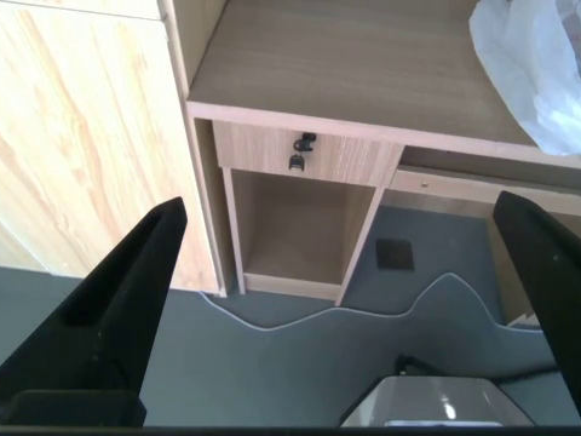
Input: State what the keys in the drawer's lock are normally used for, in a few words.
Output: Locking and unlocking the drawer
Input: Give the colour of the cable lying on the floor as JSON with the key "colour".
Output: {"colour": "white"}
Input: Of the spot at pixel (x=506, y=333) and the key at (x=299, y=148), is the latter farther from the camera?
Output: No.
Input: Need to know the nearer one: the spot at pixel (x=195, y=198) or the spot at pixel (x=234, y=125).
Output: The spot at pixel (x=234, y=125).
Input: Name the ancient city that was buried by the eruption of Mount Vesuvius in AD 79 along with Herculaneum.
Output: Pompeii
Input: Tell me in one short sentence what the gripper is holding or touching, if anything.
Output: The gripper isn't holding anything.
Input: Compare the depth of the spot at pixel (x=245, y=63) and the spot at pixel (x=1, y=240). Which is farther?
Output: The spot at pixel (x=1, y=240).
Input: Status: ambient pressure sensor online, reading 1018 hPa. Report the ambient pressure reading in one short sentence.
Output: The ambient pressure reading is 1018 hPa.
